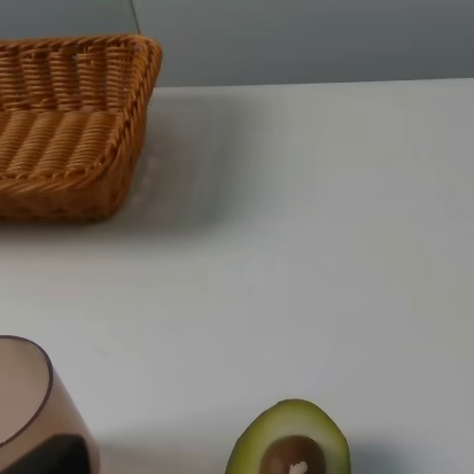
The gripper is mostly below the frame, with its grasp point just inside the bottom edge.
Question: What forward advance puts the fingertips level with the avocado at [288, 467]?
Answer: About 0.187 meters, forward only.

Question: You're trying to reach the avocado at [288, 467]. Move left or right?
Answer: I'm going with left.

